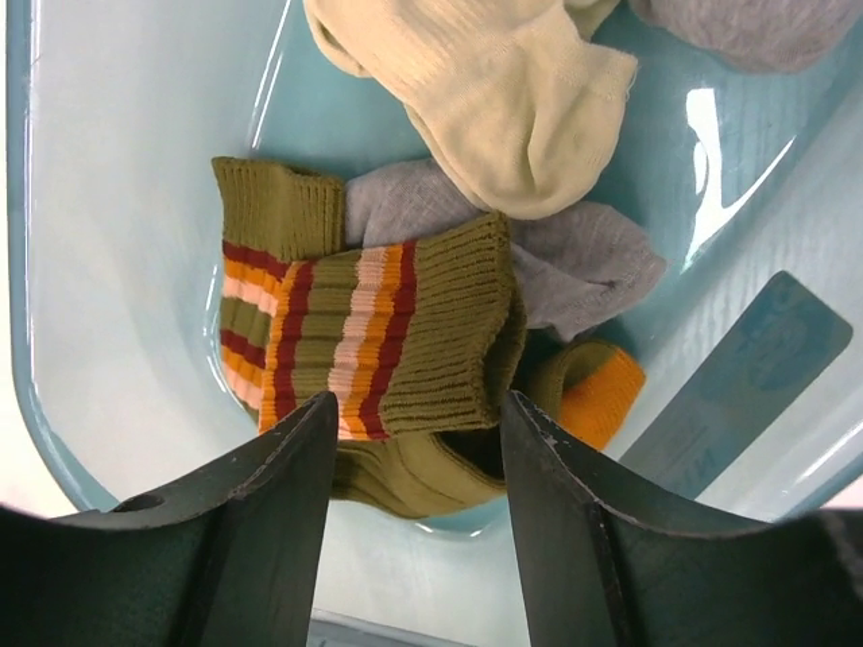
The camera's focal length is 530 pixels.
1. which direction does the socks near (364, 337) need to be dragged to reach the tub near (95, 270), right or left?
Left.
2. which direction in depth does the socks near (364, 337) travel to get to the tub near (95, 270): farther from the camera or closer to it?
Farther.
